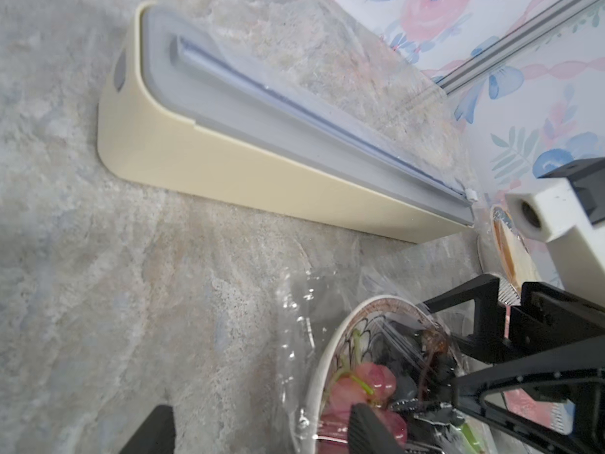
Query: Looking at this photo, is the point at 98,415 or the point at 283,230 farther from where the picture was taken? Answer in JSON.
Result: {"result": "point at 283,230"}
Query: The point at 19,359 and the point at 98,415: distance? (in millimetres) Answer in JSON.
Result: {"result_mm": 35}
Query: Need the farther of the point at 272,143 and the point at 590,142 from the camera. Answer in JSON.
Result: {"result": "point at 590,142"}
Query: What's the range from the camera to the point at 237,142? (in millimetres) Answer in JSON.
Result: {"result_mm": 148}
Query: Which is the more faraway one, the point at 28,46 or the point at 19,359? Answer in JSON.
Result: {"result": "point at 28,46"}
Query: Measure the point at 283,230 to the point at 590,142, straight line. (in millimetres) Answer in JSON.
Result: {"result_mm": 689}
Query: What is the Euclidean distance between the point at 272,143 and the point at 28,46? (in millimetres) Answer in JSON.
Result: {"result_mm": 122}
